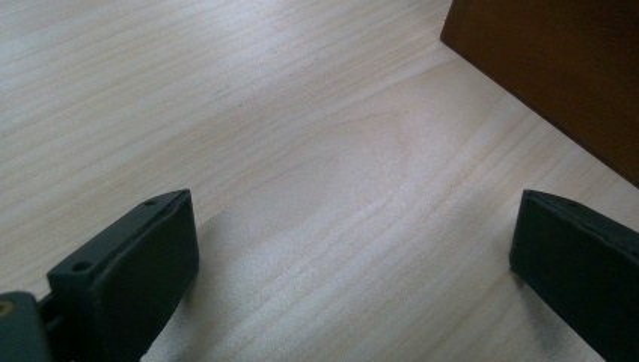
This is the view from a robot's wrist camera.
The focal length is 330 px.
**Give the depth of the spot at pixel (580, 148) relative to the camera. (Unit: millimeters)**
127 millimeters

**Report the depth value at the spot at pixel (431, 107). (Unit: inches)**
5.4 inches

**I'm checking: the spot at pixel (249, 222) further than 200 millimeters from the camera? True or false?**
false

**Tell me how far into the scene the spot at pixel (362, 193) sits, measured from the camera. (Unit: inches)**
4.7 inches

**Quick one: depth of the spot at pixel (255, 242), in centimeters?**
11.2 centimeters

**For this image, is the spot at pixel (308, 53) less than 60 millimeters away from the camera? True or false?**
false

